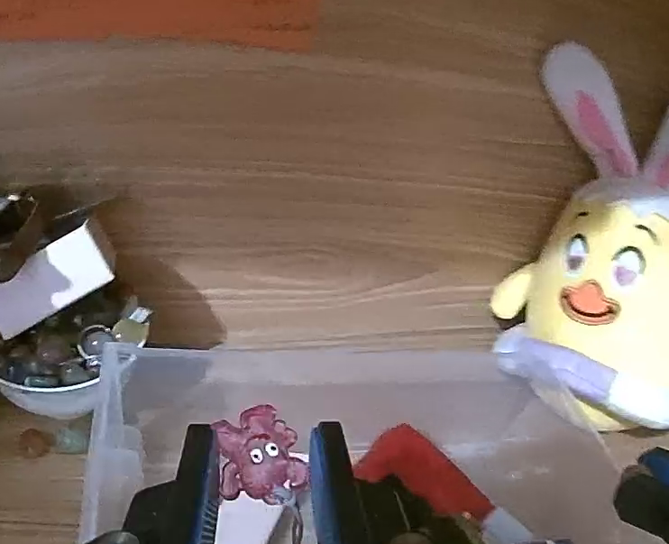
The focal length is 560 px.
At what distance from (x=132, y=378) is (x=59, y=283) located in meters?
0.064

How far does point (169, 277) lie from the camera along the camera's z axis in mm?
365

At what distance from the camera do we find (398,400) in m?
0.317

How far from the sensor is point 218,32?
0.971 ft

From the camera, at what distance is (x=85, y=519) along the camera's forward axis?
0.171 metres

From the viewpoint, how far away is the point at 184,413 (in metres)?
0.288

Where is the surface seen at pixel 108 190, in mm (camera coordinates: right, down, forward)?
(-139, -52, 322)

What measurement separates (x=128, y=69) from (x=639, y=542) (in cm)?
37.5

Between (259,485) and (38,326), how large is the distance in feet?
0.694

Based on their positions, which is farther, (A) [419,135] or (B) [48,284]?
(A) [419,135]

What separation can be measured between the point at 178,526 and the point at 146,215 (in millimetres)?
284

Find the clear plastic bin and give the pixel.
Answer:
(123, 441)

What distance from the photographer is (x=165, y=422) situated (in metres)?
0.289

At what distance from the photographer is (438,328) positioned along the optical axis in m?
0.462

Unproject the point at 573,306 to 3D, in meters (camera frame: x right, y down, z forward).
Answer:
(0.166, 0.022, 0.357)

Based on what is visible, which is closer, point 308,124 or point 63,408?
point 63,408

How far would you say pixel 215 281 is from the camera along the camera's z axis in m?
0.377

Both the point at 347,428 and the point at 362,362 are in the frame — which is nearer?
the point at 362,362
